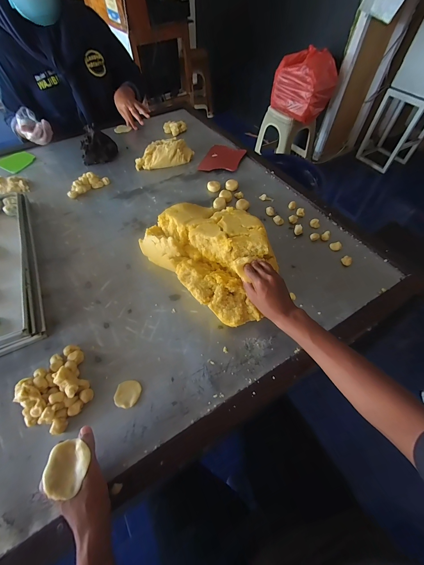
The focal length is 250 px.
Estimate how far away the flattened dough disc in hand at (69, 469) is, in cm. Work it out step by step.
Opposite edges: (78, 437), (55, 501)
Actual size: about 8.9 cm
Size in the image = sqrt((78 - 55)^2 + (501 - 437)^2) = 68 px
Distance = focal length * actual size / size in the image = 250 * 8.9 / 68 = 32.7 cm
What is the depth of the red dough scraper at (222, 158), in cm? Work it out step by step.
Opposite edges: (198, 169), (246, 150)
Actual size: about 18.2 cm
Size in the image = sqrt((246 - 198)^2 + (169 - 150)^2) = 52 px
Distance = focal length * actual size / size in the image = 250 * 18.2 / 52 = 87.5 cm
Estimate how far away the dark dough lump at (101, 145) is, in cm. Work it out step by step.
Opposite edges: (88, 125), (88, 166)
Actual size: about 14.2 cm
Size in the image = 166 - 125 = 41 px
Distance = focal length * actual size / size in the image = 250 * 14.2 / 41 = 86.6 cm
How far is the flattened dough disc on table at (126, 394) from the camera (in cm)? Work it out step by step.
Opposite edges: (127, 380), (127, 408)
Actual size: about 5.2 cm
Size in the image = 408 - 380 = 28 px
Distance = focal length * actual size / size in the image = 250 * 5.2 / 28 = 46.4 cm
